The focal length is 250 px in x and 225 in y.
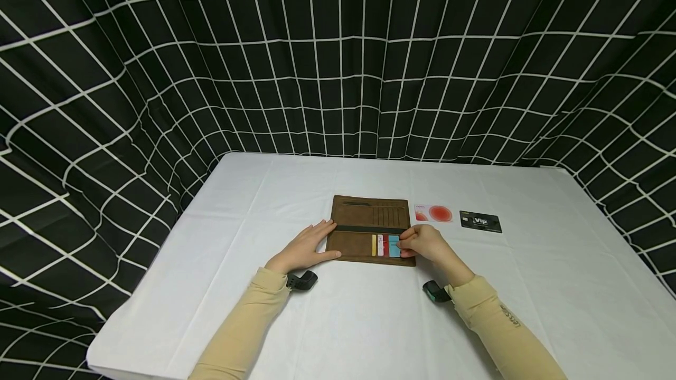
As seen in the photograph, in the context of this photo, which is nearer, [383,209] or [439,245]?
[439,245]

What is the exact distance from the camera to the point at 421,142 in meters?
0.69

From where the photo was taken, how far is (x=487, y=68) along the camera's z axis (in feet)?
1.71

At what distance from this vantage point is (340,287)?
1.576 ft

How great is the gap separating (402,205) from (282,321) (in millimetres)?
373

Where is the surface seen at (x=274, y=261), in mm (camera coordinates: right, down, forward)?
(-108, 149, 472)

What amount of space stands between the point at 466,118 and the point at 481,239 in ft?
1.05

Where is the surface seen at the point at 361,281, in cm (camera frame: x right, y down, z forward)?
(5.7, 19.9, 48.9)

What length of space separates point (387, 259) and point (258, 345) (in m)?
0.28

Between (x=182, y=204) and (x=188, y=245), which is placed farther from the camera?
(x=182, y=204)

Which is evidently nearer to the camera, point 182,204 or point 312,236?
point 312,236

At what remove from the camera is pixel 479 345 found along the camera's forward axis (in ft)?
1.33

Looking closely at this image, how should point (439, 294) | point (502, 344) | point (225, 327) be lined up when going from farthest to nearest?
1. point (439, 294)
2. point (225, 327)
3. point (502, 344)

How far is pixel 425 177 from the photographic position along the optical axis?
68.7cm

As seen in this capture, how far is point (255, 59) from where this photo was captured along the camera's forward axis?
1.807 ft

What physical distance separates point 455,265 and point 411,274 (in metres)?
0.12

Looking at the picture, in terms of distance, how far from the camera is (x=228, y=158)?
75.9 centimetres

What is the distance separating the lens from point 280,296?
17.07 inches

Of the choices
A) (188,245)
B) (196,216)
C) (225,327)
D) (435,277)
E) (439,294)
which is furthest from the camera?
(196,216)

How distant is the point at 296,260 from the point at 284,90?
1.449 feet

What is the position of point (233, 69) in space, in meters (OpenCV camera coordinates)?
(-0.224, -0.304, 0.572)

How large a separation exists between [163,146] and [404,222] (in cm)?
59.8

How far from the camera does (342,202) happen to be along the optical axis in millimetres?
621
